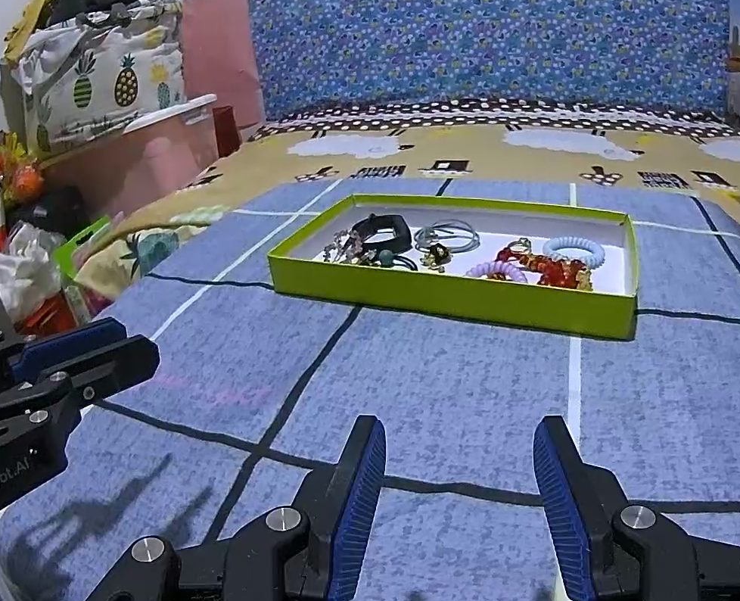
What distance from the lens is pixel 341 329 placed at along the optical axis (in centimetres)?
32.4

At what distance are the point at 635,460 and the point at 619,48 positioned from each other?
1506mm

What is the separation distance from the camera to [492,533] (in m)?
0.172

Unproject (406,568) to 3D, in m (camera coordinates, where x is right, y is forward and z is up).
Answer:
(0.011, 0.165, -0.107)

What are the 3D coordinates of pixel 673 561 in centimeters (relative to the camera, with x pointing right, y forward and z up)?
(4.6, 5.4, -4.2)

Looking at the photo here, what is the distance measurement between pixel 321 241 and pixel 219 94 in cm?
151.1

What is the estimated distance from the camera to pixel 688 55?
1.116m

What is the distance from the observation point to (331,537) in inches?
2.90

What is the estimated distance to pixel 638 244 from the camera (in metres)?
0.371

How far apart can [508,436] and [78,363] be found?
0.650ft

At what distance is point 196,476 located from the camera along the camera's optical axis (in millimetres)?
222

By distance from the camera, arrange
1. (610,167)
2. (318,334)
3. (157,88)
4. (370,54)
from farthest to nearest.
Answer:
1. (370,54)
2. (157,88)
3. (610,167)
4. (318,334)

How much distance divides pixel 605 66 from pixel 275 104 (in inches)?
46.45

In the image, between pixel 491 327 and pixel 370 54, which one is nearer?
pixel 491 327

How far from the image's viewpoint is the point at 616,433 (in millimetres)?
206

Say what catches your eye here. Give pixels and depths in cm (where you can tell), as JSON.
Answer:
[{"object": "lilac coil", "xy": [498, 269]}, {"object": "black band", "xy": [380, 231]}, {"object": "shallow lime-green tray", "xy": [452, 301], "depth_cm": 31.0}, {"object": "pale blue coil ring", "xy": [577, 252]}]

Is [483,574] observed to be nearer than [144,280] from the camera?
Yes

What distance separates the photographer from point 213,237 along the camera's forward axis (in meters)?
0.518
